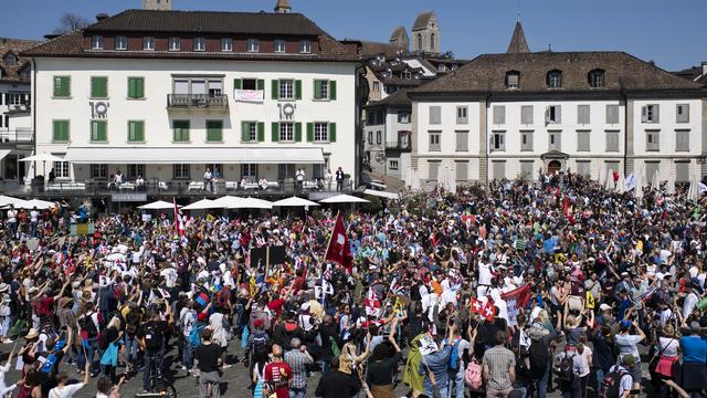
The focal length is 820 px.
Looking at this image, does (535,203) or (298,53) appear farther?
(298,53)

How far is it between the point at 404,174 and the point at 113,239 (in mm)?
39983

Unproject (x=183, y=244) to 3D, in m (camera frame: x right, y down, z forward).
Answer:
(-5.91, 1.60, 28.72)

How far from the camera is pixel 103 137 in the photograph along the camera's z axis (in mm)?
49000

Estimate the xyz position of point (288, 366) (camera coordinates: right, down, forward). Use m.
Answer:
(-0.97, 2.51, 12.35)

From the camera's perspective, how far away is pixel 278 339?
14.6m

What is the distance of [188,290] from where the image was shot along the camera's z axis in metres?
22.4

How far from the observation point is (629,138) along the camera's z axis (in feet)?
199

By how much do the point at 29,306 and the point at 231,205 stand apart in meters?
16.8

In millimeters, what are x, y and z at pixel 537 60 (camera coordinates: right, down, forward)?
(14142, -10660, 63406)

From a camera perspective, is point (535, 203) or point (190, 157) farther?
point (190, 157)

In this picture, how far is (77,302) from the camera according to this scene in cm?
1747

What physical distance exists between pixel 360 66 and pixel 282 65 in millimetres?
5176

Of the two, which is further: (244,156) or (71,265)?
(244,156)

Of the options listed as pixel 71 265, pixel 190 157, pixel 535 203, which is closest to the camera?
pixel 71 265

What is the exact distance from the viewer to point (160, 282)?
62.9 ft

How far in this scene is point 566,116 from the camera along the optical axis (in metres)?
61.6

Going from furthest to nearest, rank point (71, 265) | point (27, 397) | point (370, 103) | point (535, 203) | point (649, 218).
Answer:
point (370, 103) → point (535, 203) → point (649, 218) → point (71, 265) → point (27, 397)

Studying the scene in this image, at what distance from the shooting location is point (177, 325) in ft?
56.7

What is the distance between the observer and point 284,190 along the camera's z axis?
47.7 meters

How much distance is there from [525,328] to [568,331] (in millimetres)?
735

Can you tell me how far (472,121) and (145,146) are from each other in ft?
82.3

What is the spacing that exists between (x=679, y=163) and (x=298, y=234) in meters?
38.5
